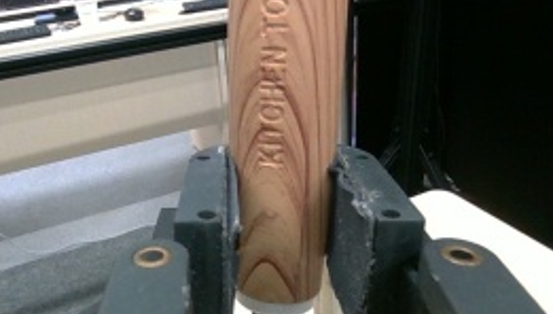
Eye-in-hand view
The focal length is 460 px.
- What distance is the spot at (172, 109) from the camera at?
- 171.5 centimetres
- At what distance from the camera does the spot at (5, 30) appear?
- 159.2 centimetres
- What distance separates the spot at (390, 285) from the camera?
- 8.1 centimetres
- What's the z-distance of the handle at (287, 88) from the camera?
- 9.1 centimetres
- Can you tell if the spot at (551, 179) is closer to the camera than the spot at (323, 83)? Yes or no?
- no
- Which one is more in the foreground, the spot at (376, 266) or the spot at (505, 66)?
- the spot at (376, 266)
